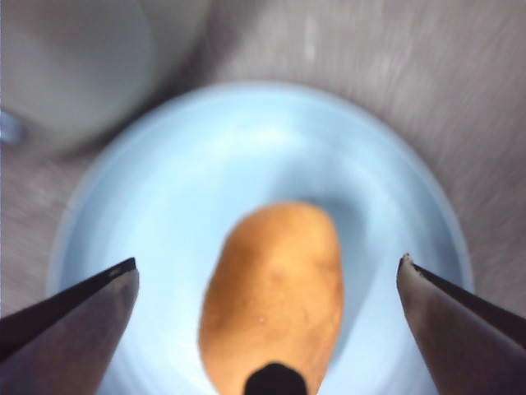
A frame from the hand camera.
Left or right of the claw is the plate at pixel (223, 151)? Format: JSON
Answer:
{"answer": "left"}
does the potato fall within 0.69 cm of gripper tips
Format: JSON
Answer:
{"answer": false}
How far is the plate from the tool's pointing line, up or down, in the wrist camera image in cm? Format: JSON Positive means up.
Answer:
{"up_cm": 2.0}
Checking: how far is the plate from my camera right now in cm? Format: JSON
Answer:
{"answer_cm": 20.9}
